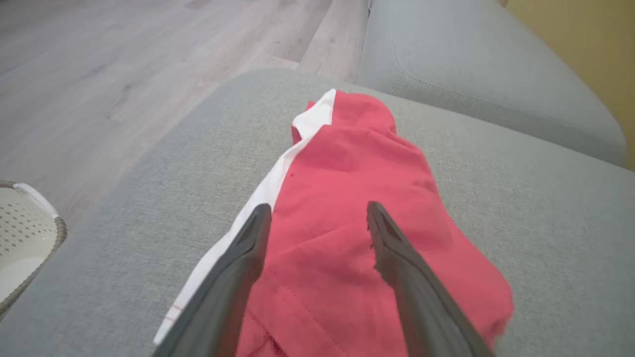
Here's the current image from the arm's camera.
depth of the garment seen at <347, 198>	14.3 centimeters
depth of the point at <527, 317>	15.4 centimeters
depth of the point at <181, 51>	100.5 centimeters
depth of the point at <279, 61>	106.9 centimeters
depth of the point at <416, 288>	6.6 centimeters
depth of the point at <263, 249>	8.8 centimeters
